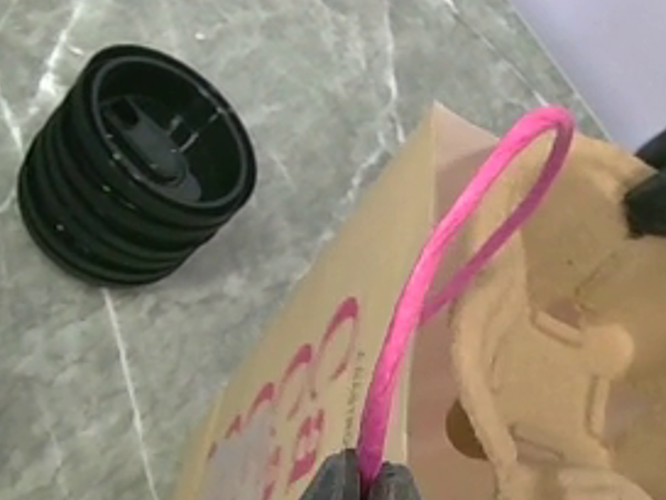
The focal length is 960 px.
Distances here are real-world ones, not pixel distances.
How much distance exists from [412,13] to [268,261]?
245 mm

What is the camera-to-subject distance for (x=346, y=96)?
0.623m

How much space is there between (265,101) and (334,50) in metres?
0.074

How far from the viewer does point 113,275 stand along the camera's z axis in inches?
18.45

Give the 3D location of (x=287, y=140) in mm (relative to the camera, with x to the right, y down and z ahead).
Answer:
(-26, -63, 585)

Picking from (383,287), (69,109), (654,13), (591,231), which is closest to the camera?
(383,287)

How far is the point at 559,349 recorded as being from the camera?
259 millimetres

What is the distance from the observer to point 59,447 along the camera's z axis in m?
0.441

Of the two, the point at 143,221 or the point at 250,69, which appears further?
the point at 250,69

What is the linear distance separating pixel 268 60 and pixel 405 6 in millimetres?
133

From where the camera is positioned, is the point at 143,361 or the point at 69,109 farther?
the point at 143,361

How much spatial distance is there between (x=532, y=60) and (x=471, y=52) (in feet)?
0.188

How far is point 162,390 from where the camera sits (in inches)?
18.71

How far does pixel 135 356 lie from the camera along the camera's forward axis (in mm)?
478

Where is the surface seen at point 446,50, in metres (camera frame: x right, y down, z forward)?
(0.081, -0.138, 0.688)

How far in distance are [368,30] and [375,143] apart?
0.297 feet

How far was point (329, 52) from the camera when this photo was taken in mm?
634

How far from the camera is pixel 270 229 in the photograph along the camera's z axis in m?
0.549

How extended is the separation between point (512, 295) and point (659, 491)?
0.213 ft

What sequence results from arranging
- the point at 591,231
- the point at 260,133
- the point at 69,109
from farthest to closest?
the point at 260,133
the point at 69,109
the point at 591,231

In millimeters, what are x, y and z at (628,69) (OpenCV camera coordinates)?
(229, -138, 746)

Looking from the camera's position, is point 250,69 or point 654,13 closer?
point 250,69

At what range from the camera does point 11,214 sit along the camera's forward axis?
48.4cm
